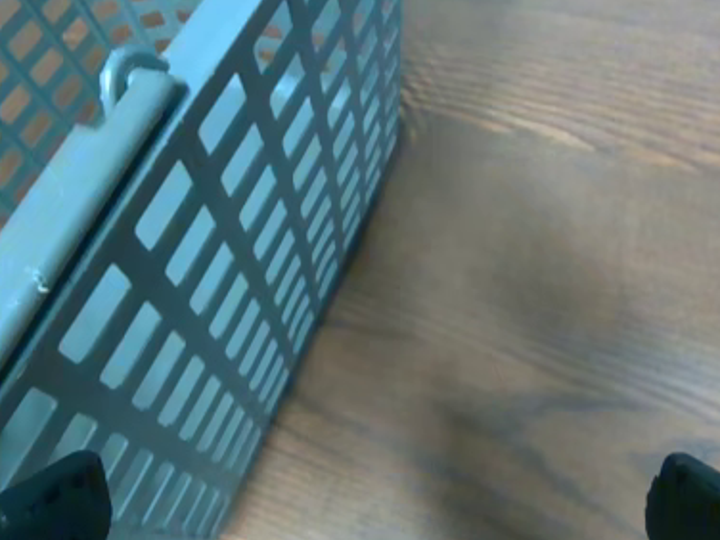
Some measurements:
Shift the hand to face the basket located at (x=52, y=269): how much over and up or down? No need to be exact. Left 6 cm, up 2 cm
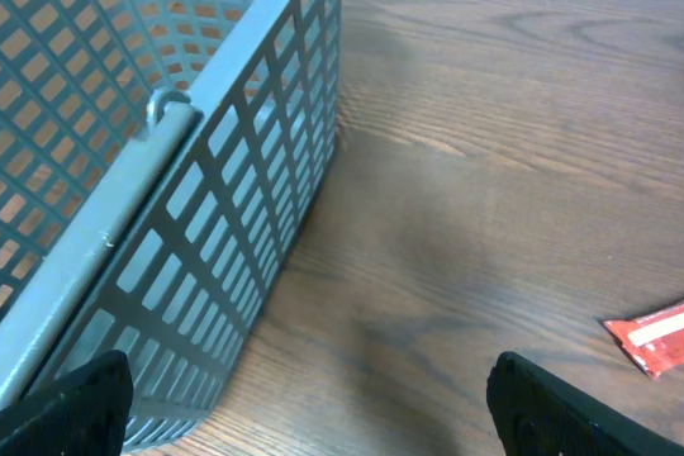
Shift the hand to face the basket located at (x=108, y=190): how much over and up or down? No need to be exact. Left 6 cm, up 3 cm
